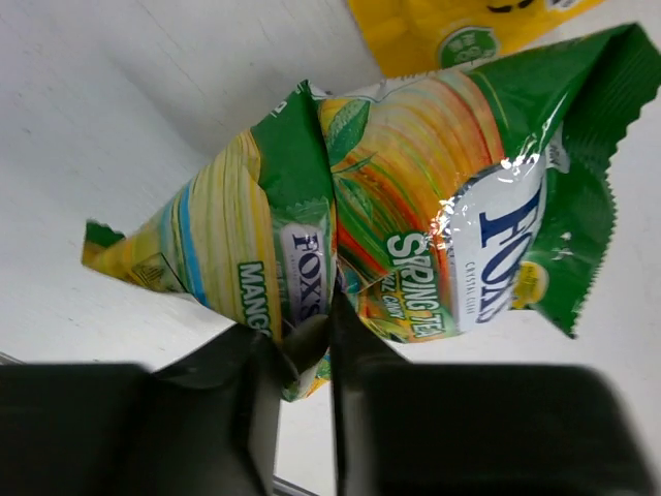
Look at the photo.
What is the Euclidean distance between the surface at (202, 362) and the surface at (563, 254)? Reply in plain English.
Roughly 106 mm.
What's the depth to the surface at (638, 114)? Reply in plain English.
Estimated at 78 mm.
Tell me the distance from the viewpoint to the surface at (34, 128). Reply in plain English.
About 133 mm.
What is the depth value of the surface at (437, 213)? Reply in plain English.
I'd say 99 mm.
